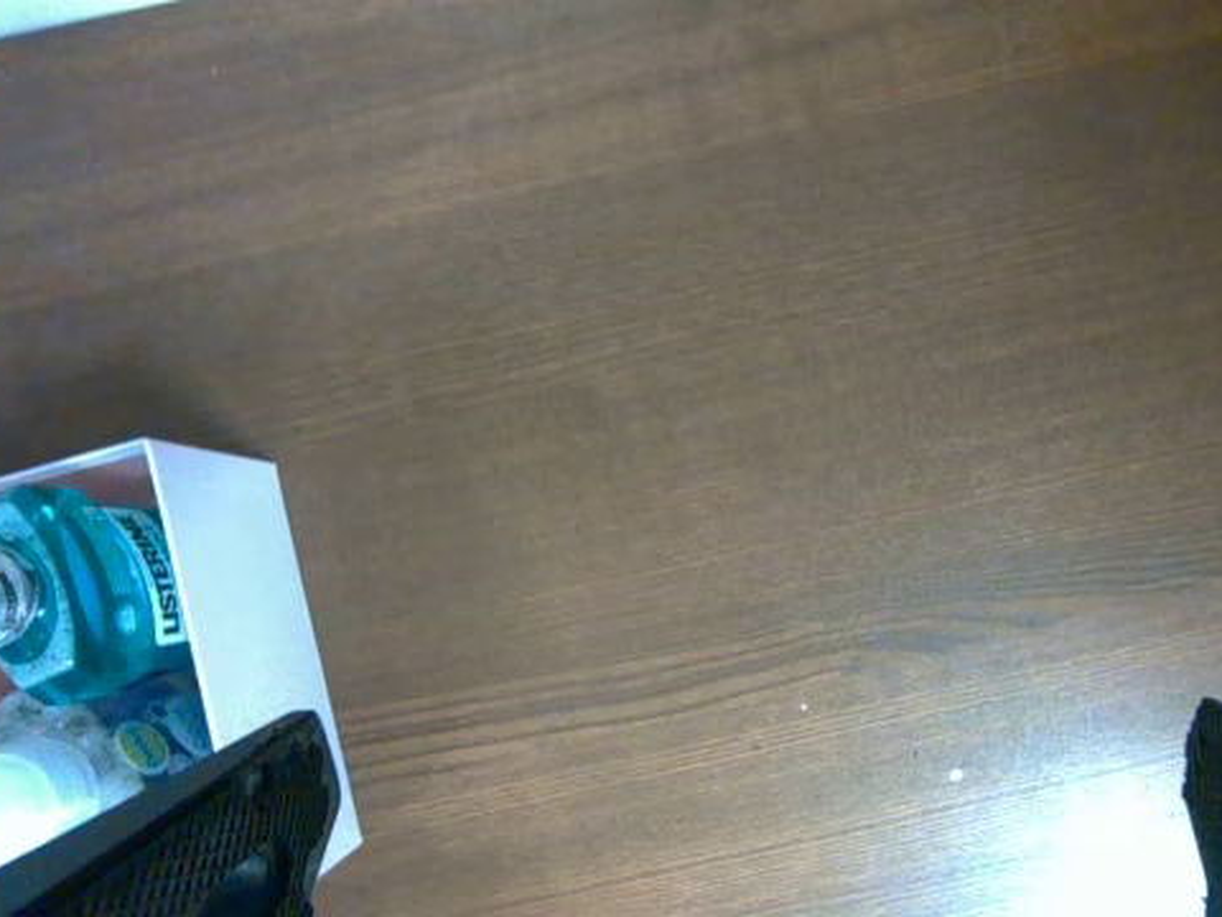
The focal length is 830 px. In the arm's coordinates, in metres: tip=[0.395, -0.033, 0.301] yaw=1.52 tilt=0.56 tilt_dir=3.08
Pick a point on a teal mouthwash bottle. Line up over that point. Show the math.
Teal mouthwash bottle: pixel (52, 594)
Going straight down, the gripper lands at: (726, 611)
Gap right in the image ≈ -0.229 m
Gap up in the image ≈ 0.010 m
Image right, in the arm's axes = (cos(yaw), sin(yaw)) = (cos(1.52), sin(1.52)) = (0.051, 0.999)
Image up, in the arm's axes = (-sin(yaw), cos(yaw)) = (-0.999, 0.051)
Move = gap right × image right + gap up × image up = -0.229 × (0.051, 0.999) + 0.010 × (-0.999, 0.051) = (-0.022, -0.228) m
New position = tip + move = (0.395, -0.033) + (-0.022, -0.228) = (0.373, -0.261) m
Distance to move = √((-0.022)² + (-0.228)²) = 0.229 m
Lined up before the move (within 0.02 m)? 0.229 ≥ 0.02, so no
